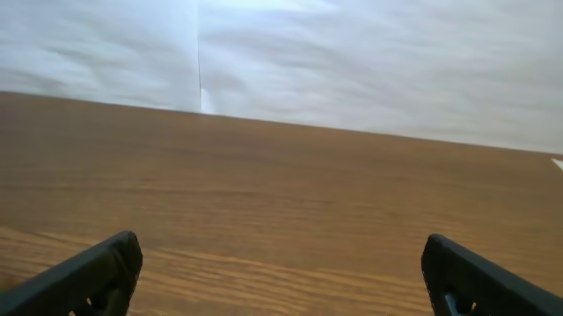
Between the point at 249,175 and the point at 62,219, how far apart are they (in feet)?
0.810

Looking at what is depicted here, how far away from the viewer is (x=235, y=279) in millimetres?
293

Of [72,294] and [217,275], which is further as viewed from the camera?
[217,275]

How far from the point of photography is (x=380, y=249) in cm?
34.4

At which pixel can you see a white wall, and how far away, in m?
(352,61), 0.570 m

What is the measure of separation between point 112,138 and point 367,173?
46.3 centimetres

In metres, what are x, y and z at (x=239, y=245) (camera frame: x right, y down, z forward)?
(-0.047, 0.098, 0.333)

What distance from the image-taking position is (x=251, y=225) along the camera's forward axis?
36.4 cm

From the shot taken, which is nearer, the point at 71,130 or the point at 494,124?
the point at 71,130

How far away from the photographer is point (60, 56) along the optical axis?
62.7 cm

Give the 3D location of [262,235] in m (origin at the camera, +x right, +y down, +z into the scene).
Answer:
(-0.021, 0.091, 0.350)

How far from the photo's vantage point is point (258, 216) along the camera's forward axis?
0.379m

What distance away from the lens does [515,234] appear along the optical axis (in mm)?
385

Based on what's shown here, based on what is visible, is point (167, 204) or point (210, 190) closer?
point (167, 204)

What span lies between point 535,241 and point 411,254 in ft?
0.604

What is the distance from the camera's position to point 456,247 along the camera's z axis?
84 mm

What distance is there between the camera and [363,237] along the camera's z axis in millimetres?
360

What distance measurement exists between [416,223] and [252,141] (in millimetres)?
315
